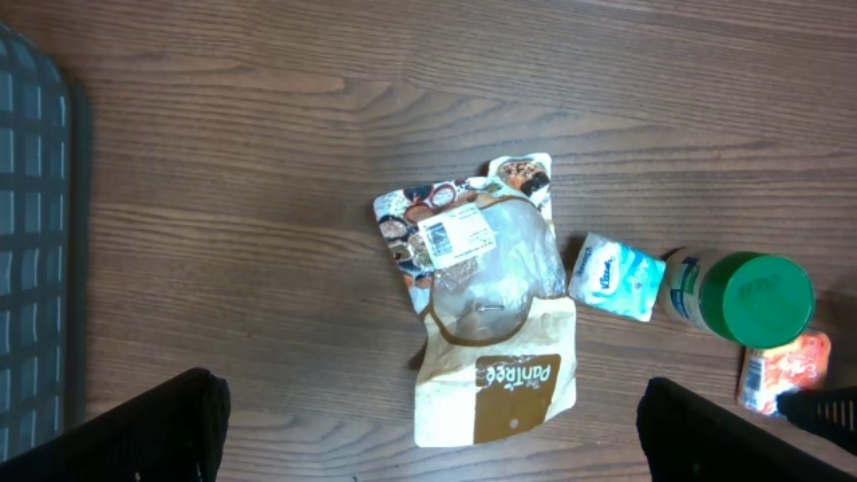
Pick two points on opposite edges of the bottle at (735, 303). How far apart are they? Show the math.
Physical size ≈ 6.1 cm
Endpoints: (730, 339), (744, 252)
Size in pixels = √((744 − 730)² + (339 − 252)²) = 88 px
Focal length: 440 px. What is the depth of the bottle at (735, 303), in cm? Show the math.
Distance = focal length × physical size ÷ size in pixels = 440 × 6.1 ÷ 88 = 30.5 cm
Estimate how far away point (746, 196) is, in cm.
37.6
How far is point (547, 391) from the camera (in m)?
0.339
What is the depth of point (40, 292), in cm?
29.3
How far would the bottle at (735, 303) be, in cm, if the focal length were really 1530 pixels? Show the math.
Distance = focal length × physical size ÷ size in pixels = 1530 × 6.1 ÷ 88 = 106.1 cm
